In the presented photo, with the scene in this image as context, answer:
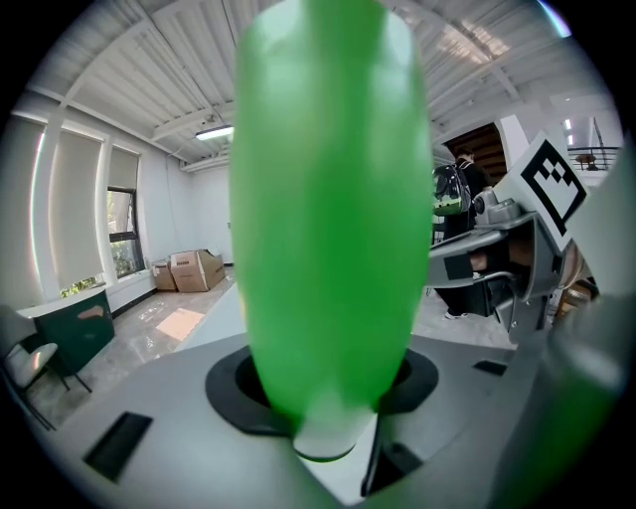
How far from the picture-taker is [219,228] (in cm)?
316.3

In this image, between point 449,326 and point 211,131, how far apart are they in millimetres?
3864

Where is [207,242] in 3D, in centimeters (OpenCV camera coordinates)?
(-271.1, -27.6, 316.2)

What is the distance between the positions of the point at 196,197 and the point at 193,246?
119.5cm

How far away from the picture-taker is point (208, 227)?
3112 mm

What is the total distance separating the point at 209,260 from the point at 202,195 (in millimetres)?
2029

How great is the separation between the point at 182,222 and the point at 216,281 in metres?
1.768

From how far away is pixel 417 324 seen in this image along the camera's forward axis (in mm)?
1121

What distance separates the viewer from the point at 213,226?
3130 millimetres

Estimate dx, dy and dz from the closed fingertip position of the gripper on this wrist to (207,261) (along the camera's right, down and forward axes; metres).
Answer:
(-1.763, 0.082, 1.939)

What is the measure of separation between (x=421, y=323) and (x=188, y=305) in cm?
263.5

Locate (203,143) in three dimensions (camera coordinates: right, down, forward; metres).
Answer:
(-2.357, -2.246, 2.198)

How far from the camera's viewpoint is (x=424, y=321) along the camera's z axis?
3.742 ft

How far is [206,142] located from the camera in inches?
86.81

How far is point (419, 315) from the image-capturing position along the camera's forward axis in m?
1.236

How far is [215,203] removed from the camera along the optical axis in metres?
3.049

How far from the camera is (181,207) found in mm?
2551

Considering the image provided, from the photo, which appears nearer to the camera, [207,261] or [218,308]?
[218,308]

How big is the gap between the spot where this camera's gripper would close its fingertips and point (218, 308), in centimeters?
69.4

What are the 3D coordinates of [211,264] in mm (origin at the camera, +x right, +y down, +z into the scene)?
(-1760, 190, 2152)

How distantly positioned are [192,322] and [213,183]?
3.189 m
